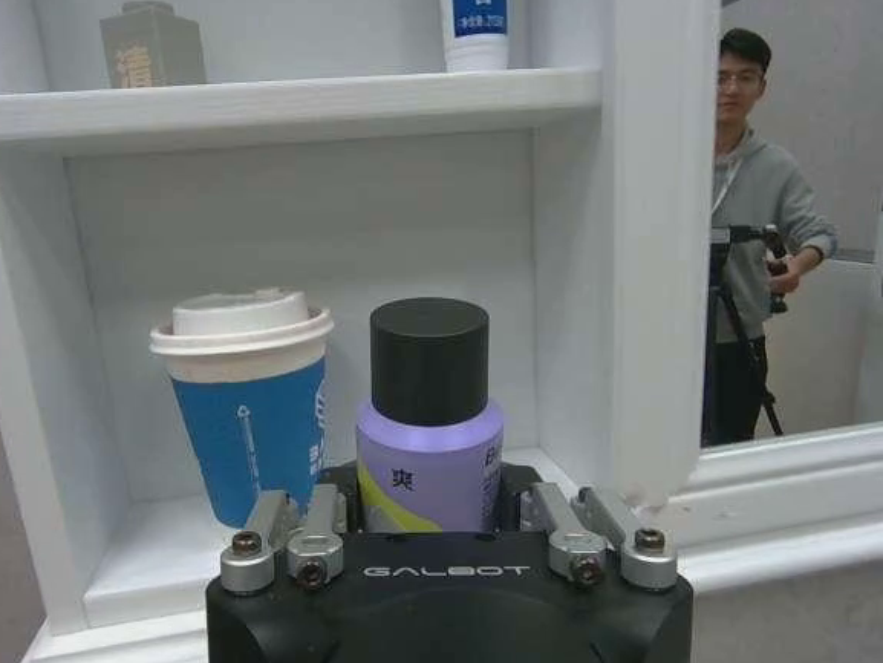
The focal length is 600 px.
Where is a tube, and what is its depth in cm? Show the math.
Location: (473, 13)
Edges: (443, 19), (507, 17)
Size in the image = sqrt((507 - 443)**2 + (19 - 17)**2) = 64 px
Physical size ~ 3.1 cm
Depth = focal length * physical size / size in the image = 600 * 3.1 / 64 = 29.1 cm
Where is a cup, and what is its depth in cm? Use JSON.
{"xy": [244, 403], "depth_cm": 27.1}
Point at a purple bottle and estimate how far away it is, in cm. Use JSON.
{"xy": [427, 427], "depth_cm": 17.1}
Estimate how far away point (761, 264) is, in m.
1.72
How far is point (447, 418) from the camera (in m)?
0.17
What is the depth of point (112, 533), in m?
0.33
